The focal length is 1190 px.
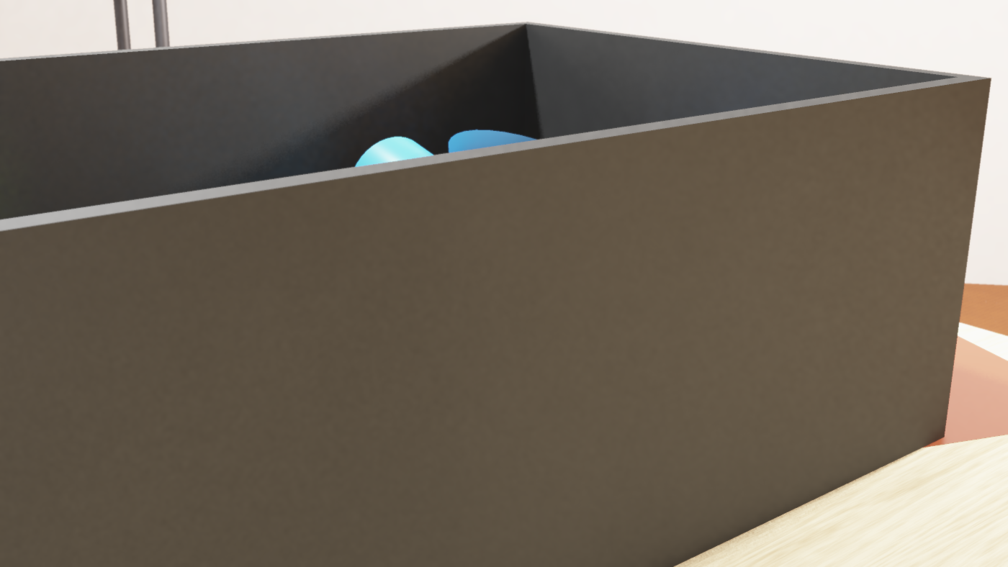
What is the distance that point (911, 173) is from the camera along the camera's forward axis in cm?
63.9

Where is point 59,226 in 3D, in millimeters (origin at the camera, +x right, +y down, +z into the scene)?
(-131, -17, 352)

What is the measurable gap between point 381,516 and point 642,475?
0.483 ft

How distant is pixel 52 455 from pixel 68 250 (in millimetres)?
65

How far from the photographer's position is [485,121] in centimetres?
94.3

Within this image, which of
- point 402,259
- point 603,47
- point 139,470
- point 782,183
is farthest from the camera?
point 603,47

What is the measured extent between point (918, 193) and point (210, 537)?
42.5 cm

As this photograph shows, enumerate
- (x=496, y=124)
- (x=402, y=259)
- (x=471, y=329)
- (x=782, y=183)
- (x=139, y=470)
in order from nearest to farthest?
(x=139, y=470)
(x=402, y=259)
(x=471, y=329)
(x=782, y=183)
(x=496, y=124)

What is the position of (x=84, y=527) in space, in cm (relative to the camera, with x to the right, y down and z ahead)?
(-13.4, 7.8, 38.1)

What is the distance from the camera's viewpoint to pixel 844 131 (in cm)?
59.1

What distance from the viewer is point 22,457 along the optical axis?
36.2 centimetres

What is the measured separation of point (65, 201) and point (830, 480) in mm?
489

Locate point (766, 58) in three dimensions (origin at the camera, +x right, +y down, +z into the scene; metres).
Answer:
(0.169, -0.145, 0.770)

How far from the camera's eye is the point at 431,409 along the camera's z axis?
1.517ft

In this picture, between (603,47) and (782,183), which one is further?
(603,47)

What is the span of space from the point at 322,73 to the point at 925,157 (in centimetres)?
41.2

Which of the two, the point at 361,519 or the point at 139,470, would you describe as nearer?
the point at 139,470

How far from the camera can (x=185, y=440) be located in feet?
1.301

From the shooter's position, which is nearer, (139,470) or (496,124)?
(139,470)

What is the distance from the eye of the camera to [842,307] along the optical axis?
628mm

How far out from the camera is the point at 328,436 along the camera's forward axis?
0.434 meters

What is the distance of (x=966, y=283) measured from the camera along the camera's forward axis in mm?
4034

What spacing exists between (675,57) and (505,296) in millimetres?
410
